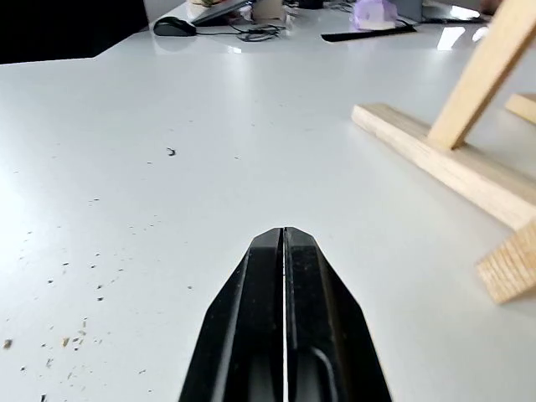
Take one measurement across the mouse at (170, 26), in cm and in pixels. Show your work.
Real span ~ 9.8 cm
Edge pixels: (153, 26), (193, 26)
Span in the image = 193 - 153 = 40 px
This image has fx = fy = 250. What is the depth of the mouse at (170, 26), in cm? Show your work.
Distance from the camera = focal length * real span / span in the image = 250 * 9.8 / 40 = 61.2 cm
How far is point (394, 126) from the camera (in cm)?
25.0
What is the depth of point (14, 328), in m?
0.130
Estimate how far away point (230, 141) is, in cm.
26.5
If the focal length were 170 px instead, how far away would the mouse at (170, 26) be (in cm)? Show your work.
Distance from the camera = focal length * real span / span in the image = 170 * 9.8 / 40 = 41.7 cm
